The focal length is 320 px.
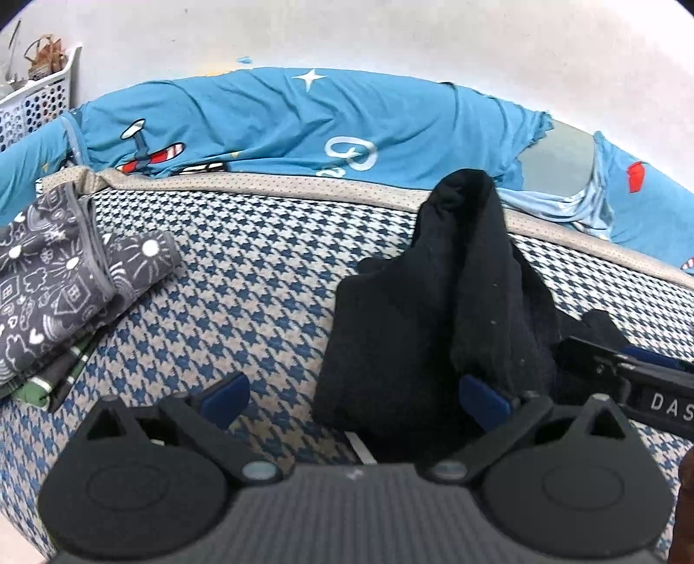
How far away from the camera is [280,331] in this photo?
0.28m

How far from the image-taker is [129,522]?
3.7cm

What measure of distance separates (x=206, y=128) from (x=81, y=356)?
38.2 centimetres

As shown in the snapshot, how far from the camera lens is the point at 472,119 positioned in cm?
37.9

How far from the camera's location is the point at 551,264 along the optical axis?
36.9 centimetres

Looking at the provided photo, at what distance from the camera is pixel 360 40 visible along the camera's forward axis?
0.39 meters

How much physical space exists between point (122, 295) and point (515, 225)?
0.48 meters

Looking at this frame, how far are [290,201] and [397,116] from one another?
7.56 inches

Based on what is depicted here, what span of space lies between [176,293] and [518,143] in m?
0.47

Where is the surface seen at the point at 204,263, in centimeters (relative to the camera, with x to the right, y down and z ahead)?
(-16.7, -4.0, 33.4)

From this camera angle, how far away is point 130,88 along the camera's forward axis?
1.334 feet

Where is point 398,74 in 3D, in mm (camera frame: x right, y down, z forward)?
(70, -358, 421)

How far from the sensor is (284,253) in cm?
35.2

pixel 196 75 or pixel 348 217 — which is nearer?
pixel 348 217

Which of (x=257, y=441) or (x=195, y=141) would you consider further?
(x=195, y=141)

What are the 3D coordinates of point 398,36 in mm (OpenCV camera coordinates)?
(68, -409, 377)

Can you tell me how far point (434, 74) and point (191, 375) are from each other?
0.52 metres

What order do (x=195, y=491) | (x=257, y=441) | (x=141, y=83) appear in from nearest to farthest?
1. (x=195, y=491)
2. (x=257, y=441)
3. (x=141, y=83)

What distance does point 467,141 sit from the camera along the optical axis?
393mm

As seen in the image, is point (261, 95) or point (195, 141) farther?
point (195, 141)

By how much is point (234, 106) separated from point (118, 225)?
0.25 m

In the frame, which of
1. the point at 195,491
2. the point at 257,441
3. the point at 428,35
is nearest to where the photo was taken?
the point at 195,491

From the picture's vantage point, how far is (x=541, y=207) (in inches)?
15.87
